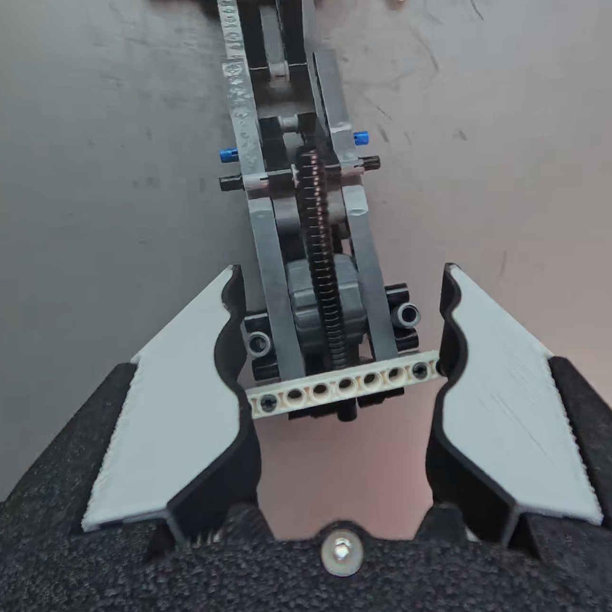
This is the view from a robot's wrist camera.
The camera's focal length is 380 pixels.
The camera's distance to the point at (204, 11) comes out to 173 millimeters.
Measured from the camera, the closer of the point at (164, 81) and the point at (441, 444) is the point at (441, 444).
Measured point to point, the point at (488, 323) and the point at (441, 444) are 43 millimeters apart.
